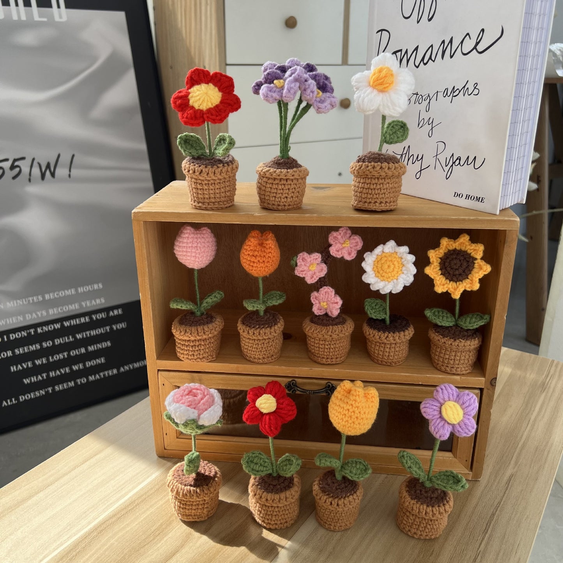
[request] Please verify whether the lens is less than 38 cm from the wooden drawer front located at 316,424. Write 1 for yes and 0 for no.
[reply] 0
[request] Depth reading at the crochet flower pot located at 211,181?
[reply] around 58.6 cm
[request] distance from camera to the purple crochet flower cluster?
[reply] around 55.7 cm
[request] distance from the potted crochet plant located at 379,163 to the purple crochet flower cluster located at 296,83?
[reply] around 8.0 cm
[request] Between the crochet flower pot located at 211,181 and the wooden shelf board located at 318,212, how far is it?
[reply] around 7.9 cm
